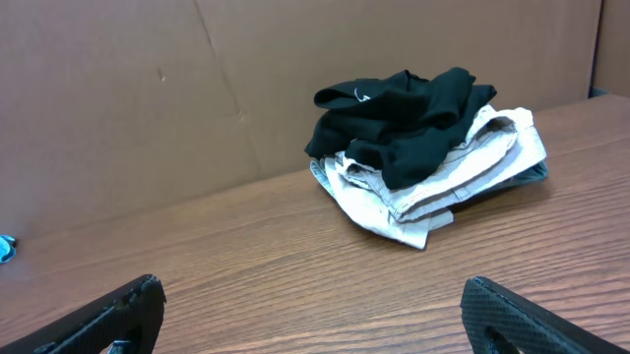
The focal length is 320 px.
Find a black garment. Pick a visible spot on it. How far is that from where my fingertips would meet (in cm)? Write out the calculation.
Where the fingertips would meet: pixel (311, 292), depth ≈ 9.5 cm
Black garment: pixel (408, 124), depth ≈ 39.0 cm
Ahead = object depth - fingertip depth = 39.0 - 9.5 = 29.5 cm
Right of the fingertips ≈ 11.8 cm
Down from the fingertips ≈ -9.8 cm
Total distance = √(ahead² + right² + down²) = √(29.5² + 11.8² + (-9.8)²) = 33.2 cm
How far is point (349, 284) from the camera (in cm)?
33.9
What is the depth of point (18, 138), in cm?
58.1
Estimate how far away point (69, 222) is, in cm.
67.7
